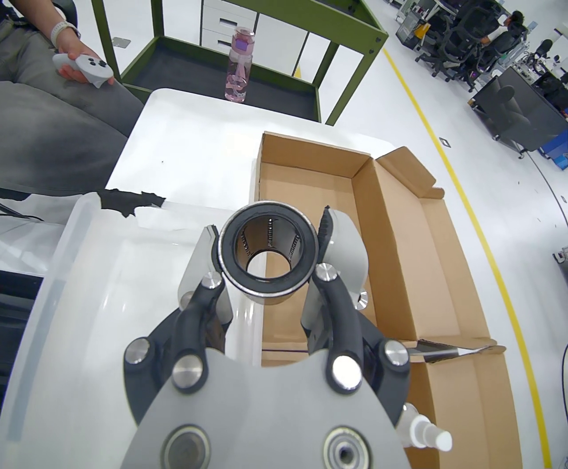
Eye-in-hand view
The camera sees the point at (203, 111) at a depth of 17 inches.
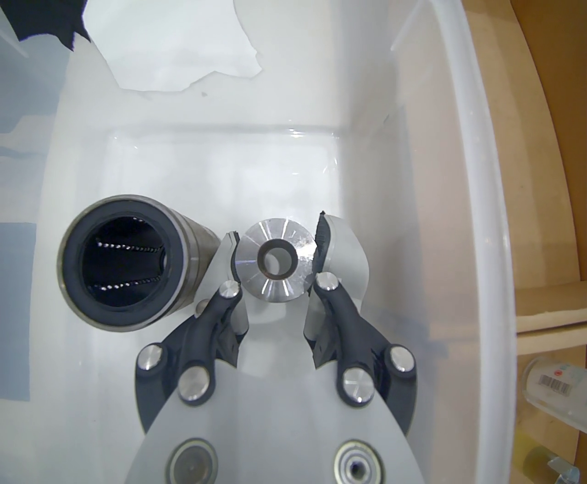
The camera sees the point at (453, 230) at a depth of 3 inches.
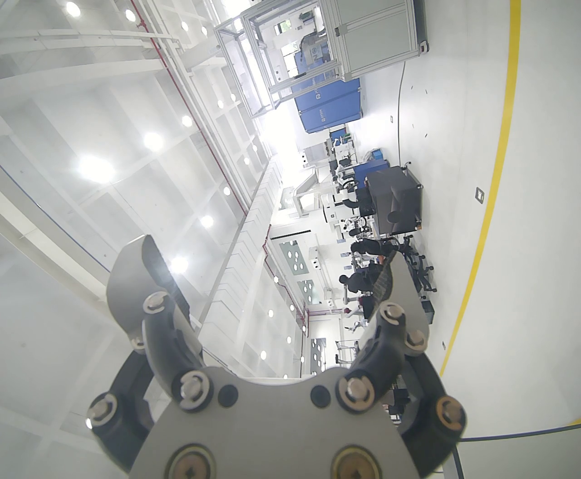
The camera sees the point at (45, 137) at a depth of 106 inches.
